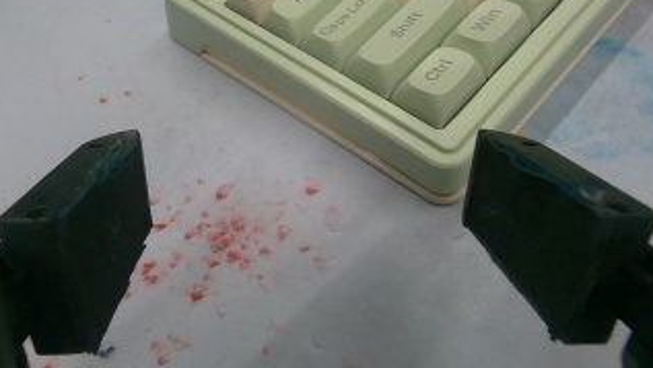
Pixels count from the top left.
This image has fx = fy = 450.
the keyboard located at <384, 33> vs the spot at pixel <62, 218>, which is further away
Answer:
the keyboard located at <384, 33>
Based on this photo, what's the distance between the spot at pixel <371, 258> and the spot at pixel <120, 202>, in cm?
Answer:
7.6 cm
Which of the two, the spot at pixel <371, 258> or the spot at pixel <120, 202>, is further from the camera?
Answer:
the spot at pixel <371, 258>
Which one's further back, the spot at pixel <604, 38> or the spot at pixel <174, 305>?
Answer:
the spot at pixel <604, 38>
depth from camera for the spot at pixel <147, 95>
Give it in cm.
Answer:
18.8 cm
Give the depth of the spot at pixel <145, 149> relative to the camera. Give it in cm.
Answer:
17.3 cm
